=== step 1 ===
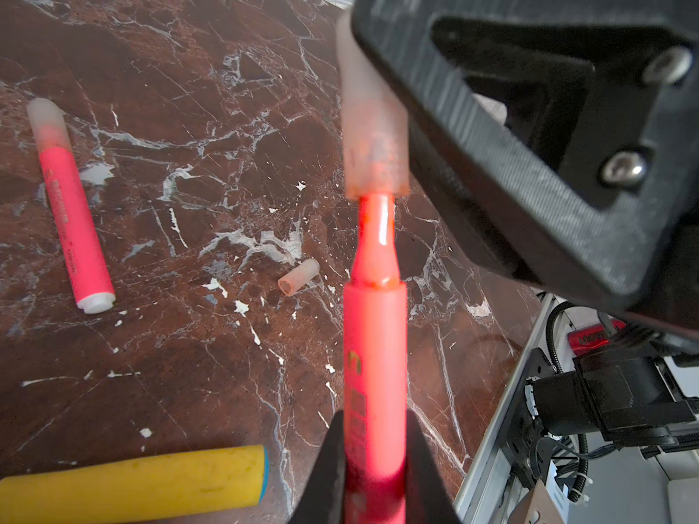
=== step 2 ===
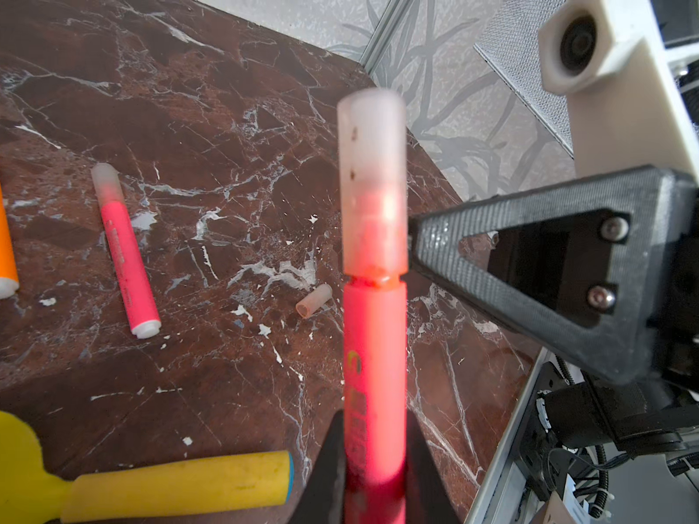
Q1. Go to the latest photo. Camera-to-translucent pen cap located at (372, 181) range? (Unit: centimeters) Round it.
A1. 6cm from the camera.

